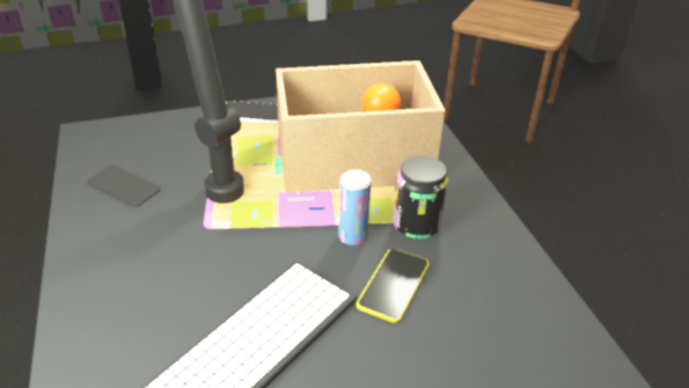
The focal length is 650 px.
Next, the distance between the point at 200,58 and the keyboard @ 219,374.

52.1cm

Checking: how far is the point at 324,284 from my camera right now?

107.1cm

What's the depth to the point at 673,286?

223.2cm

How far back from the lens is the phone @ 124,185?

127.4cm

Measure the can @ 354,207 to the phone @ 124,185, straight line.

48.8cm

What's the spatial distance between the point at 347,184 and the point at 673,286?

159.2cm

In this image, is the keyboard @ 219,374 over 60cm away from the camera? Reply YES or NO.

YES

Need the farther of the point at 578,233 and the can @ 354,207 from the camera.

The point at 578,233

